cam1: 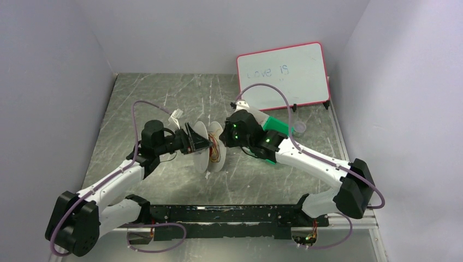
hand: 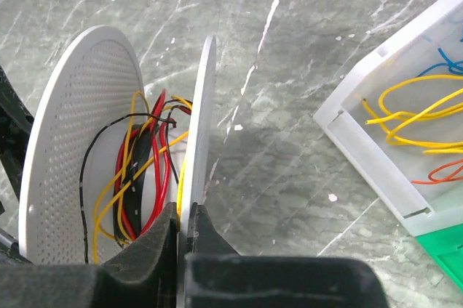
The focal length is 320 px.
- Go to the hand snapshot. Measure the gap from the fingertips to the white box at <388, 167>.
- Roughly 168mm.
